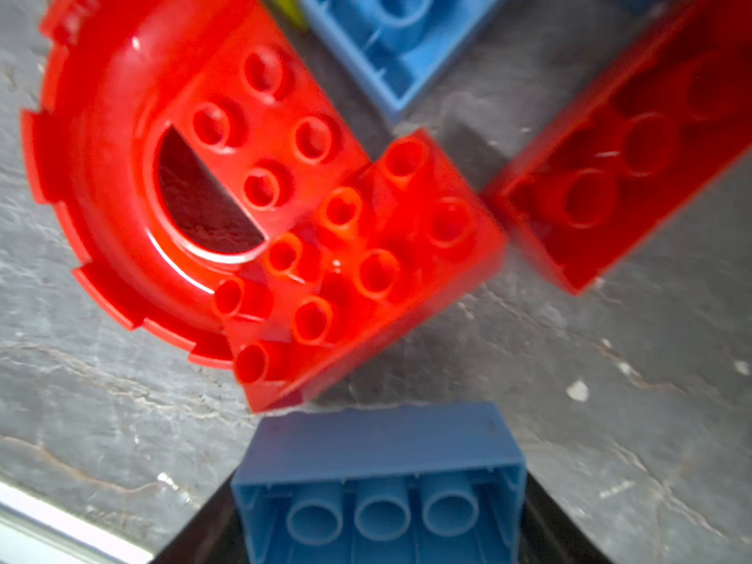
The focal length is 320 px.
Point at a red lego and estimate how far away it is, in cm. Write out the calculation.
Pixel: (168, 77)
Endpoints: (126, 326), (316, 84)
Apparent size = √((316 - 126)² + (326 - 84)²) = 308 px
Actual size ≈ 7.8 cm
Distance from the camera = focal length × actual size / apparent size = 320 × 7.8 / 308 = 8.1 cm
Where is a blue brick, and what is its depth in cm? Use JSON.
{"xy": [394, 42], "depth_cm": 7.2}
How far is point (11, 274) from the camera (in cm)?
10.3
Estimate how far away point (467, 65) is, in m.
0.086
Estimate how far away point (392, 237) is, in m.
0.065
